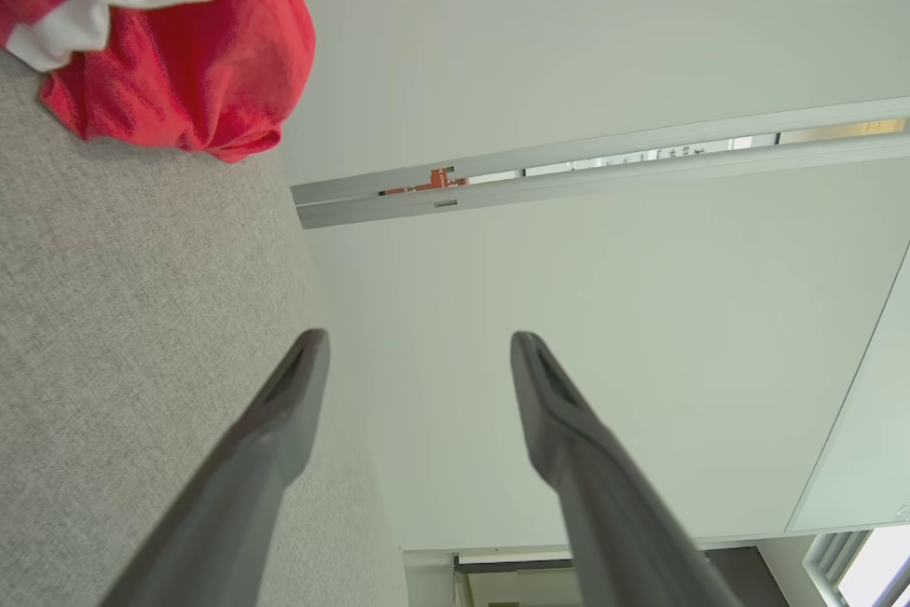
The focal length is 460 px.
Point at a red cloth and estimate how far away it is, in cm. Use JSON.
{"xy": [192, 82], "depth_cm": 17.7}
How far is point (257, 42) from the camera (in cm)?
16.8
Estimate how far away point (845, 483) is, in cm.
93.3
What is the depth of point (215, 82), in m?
0.18
